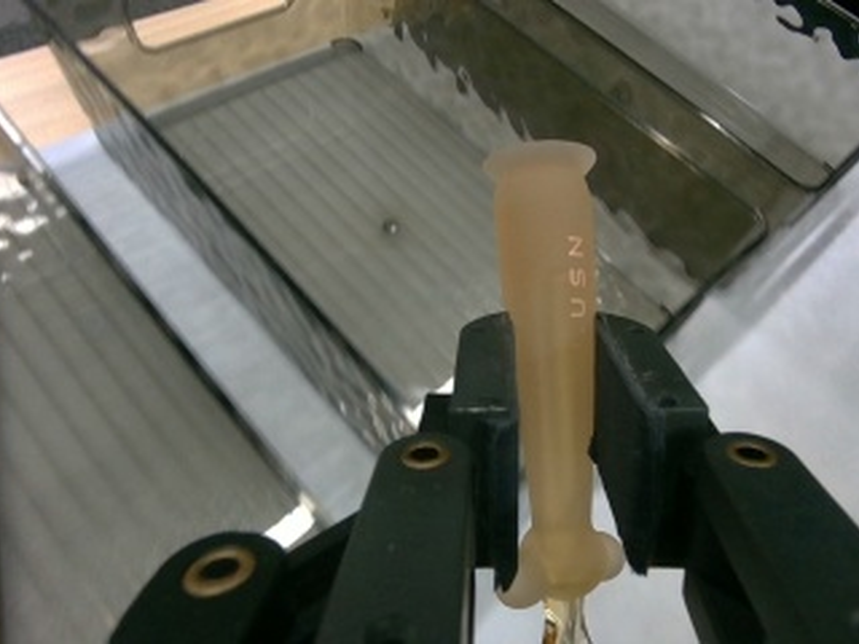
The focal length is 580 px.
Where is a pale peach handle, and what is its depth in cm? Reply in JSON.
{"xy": [540, 202], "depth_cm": 9.5}
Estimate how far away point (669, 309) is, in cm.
28.4
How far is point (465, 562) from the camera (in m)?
0.06
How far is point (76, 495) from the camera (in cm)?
19.8
